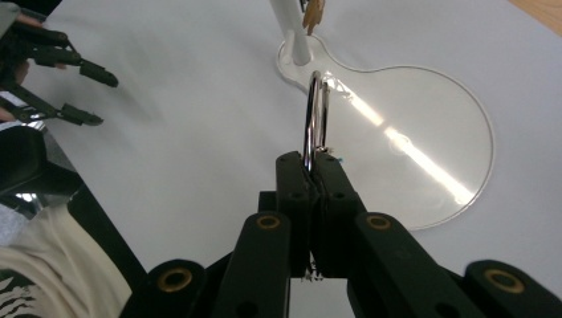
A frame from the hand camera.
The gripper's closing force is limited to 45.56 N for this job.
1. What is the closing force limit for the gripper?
The closing force limit is 45.56 N.
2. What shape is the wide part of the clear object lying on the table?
It is round.
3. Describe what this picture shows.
A black gripper holds a shiny metal loop over a pale table, with a clear, rounded flat object lying nearby and some dark mechanical fingers at the left.
4. i need the depth for the spot seen at [313, 15]
It's about 280 mm away.
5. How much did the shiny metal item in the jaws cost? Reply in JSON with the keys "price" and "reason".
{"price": null, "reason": "The price can't be told from the photo."}
